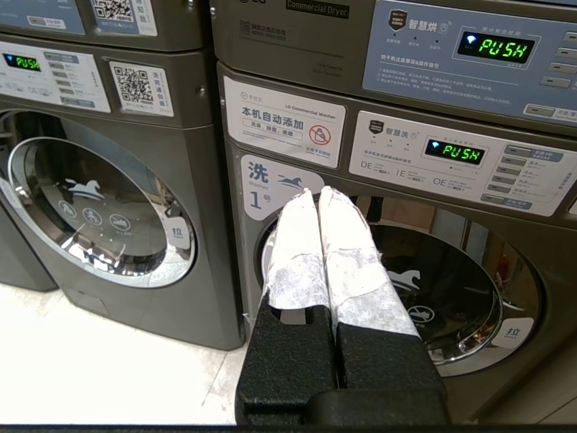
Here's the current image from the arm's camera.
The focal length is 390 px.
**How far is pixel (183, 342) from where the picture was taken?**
Somewhere near 130.6 cm.

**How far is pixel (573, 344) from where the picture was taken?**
Somewhere near 76.0 cm.

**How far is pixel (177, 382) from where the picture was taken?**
Somewhere near 123.1 cm.

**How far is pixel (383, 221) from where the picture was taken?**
Somewhere near 63.7 cm.

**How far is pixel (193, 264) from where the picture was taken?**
Somewhere near 96.3 cm.

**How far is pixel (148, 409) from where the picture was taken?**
Somewhere near 117.7 cm.

